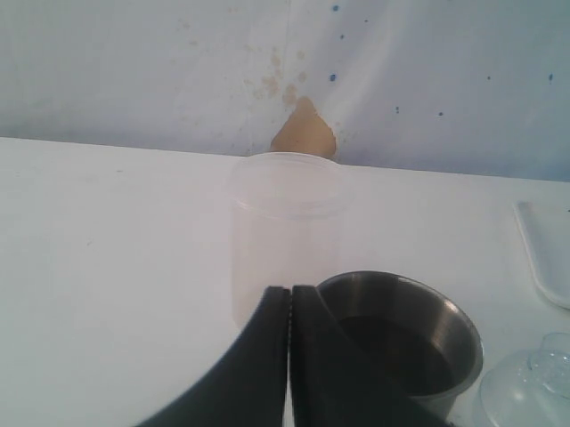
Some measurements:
how far is the steel tumbler at pixel <401, 330> away from the gripper tips
Report lengths in centimeters. Leave out the unit.
Answer:
15.6
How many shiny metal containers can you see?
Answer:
I can see one shiny metal container.
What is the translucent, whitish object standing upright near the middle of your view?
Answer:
A frosted plastic cup
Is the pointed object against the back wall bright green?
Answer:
No, it's tan.
